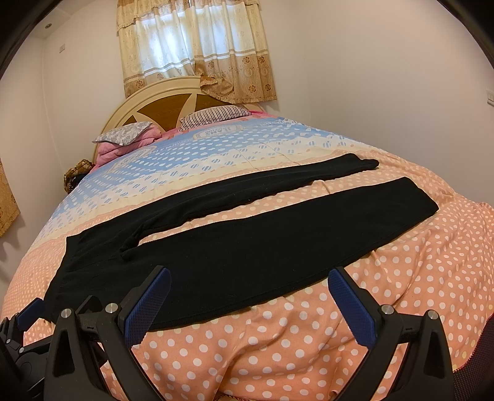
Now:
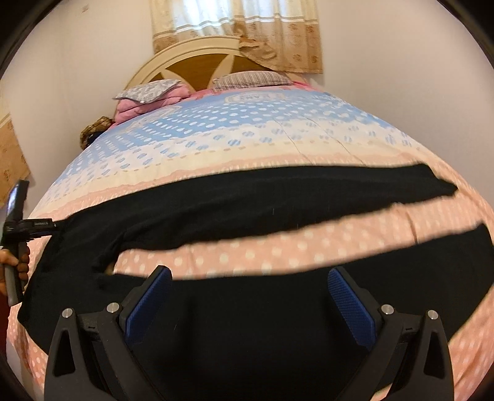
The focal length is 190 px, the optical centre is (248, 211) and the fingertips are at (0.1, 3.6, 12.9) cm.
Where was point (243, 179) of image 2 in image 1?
[216, 186]
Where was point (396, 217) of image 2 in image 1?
[316, 187]
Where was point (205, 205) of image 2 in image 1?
[195, 199]
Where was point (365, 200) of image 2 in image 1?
[294, 183]
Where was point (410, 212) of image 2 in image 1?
[326, 183]
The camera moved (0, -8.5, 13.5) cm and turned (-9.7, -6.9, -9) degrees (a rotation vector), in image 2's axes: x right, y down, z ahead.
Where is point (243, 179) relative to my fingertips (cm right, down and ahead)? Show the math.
Match in image 1: (216, 186)
Lens distortion: small
Without the rotation = (216, 186) rotated by (9.7, 6.9, 9) degrees = (245, 150)
Disparity in y = 150 - 179 = -29 px
Pixels from centre = 150 - 211 = -61 px
Depth = (focal length * move down - pixels from centre * move ahead) / disparity = (190 * (-8.5) - (-61) * 13.5) / (-29) = (-1615 - (-823.5)) / (-29) = -791.5 / (-29) = 27.3 cm
Right of the camera = (x - centre x) * depth / focal length = (243 - 248) * 27.3 / 190 = -0.7 cm
Down from the camera = (y - centre y) * depth / focal length = (179 - 211) * 27.3 / 190 = -4.6 cm
From the fingertips = (right, down, depth) - fingertips = (-0.7, -4.6, 27.3) - (0.1, 3.6, 12.9) = (-0.8, -8.2, 14.4) cm
Is that point where the fingertips would close? no
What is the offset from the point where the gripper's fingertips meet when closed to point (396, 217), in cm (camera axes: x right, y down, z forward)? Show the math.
Match in image 1: (316, 187)
Lens distortion: large, but it mostly cancels out here
Without the rotation = (316, 187) rotated by (9.7, 6.9, 9) degrees = (352, 165)
Disparity in y = 165 - 217 = -52 px
Pixels from centre = 165 - 211 = -46 px
Depth = (focal length * move down - pixels from centre * move ahead) / disparity = (190 * (-8.5) - (-46) * 13.5) / (-52) = (-1615 - (-621)) / (-52) = -994 / (-52) = 19.1 cm
Right of the camera ≈ 19.2 cm
Down from the camera ≈ 0.7 cm
From the fingertips = (right, down, depth) - fingertips = (19.2, 0.7, 19.1) - (0.1, 3.6, 12.9) = (19.1, -2.9, 6.2) cm
Is that point where the fingertips would close? no
